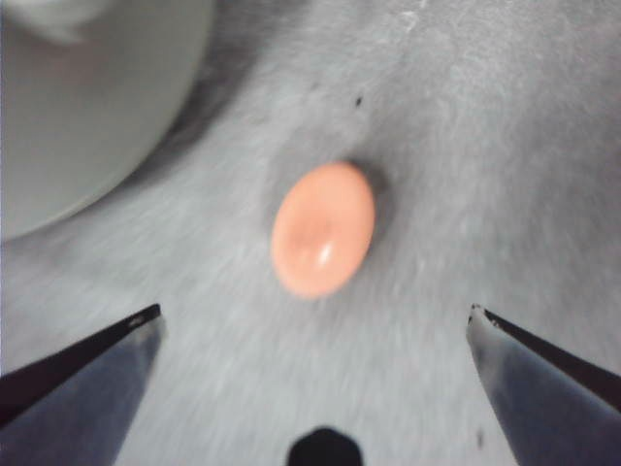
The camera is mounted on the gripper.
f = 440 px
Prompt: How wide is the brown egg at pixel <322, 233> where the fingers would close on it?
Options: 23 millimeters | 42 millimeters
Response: 42 millimeters

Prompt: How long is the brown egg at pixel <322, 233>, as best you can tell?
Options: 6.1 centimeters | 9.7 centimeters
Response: 6.1 centimeters

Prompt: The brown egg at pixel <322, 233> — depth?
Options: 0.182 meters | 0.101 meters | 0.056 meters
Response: 0.182 meters

